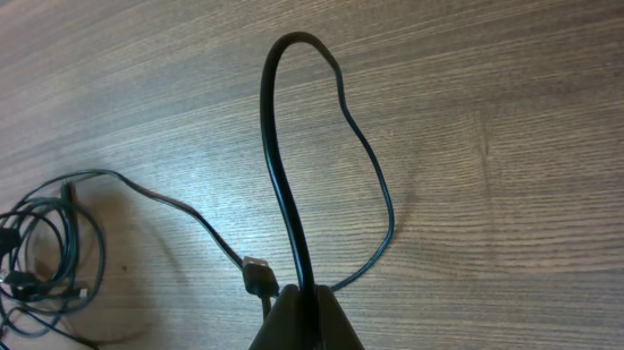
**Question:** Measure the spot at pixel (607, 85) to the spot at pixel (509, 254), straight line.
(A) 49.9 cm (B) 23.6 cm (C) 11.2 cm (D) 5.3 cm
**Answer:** (C) 11.2 cm

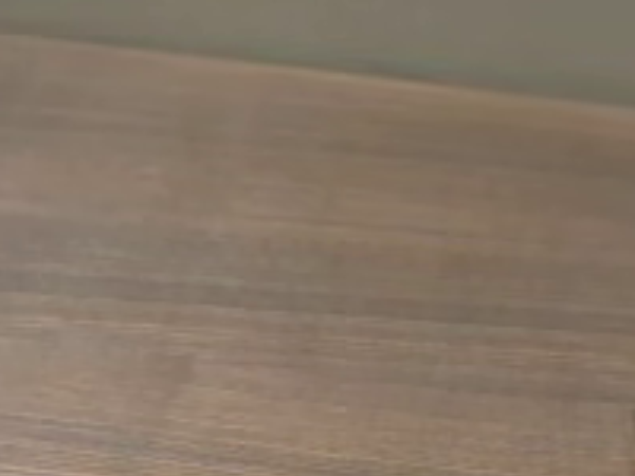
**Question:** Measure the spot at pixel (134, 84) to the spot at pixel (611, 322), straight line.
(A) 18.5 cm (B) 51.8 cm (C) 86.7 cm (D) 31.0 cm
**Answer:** (D) 31.0 cm

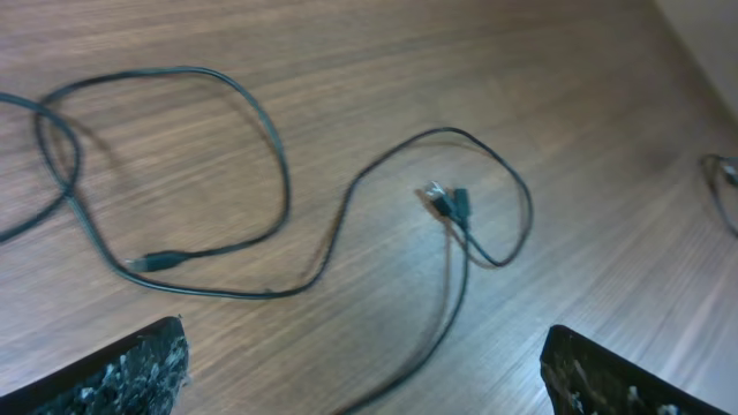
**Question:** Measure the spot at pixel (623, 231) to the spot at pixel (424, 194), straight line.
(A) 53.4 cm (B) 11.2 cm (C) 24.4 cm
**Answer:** (C) 24.4 cm

